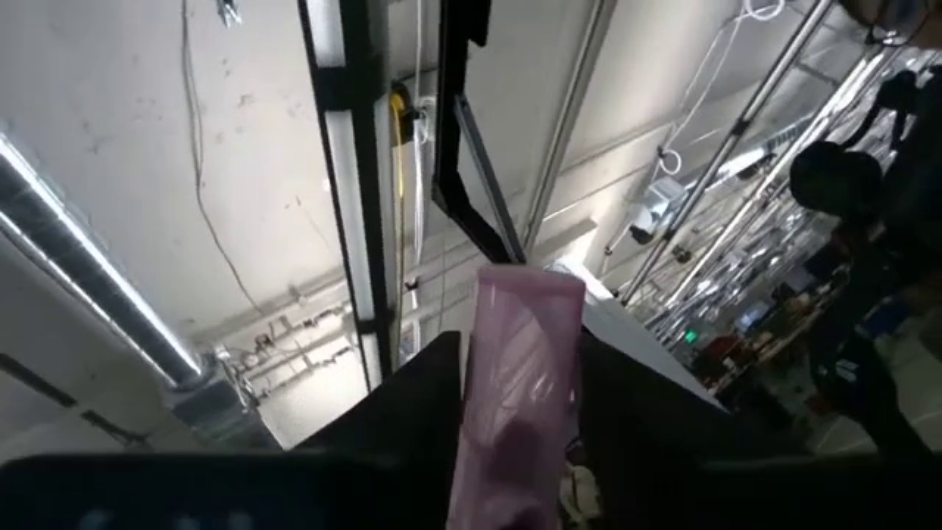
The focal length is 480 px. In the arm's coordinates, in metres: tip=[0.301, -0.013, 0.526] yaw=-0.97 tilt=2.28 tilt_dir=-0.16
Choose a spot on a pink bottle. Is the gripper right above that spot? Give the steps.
Pink bottle: at (518, 386)
Where the gripper would land: (571, 408)
Error right in the picture ≈ -0.009 m
Error up in the picture ≈ -0.008 m, after correcting for the viewing angle (in raw pixels, the point is above the landing spot)
Picture right, in the arm's axes = (cos(yaw), sin(yaw)) = (cos(-0.97), sin(-0.97)) = (0.565, -0.825)
Picture up, in the arm's axes = (-sin(yaw), cos(yaw)) = (0.825, 0.565)
Move = error right × picture right + error up × picture up = -0.009 × (0.565, -0.825) + (-0.008) × (0.825, 0.565) = (-0.012, 0.003) m
Target = tip + move = (0.301, -0.013) + (-0.012, 0.003) = (0.289, -0.010) m
Distance to move = √((-0.012)² + 0.003²) = 0.012 m
Lined up (within 0.02 m)? 0.012 < 0.02, so yes
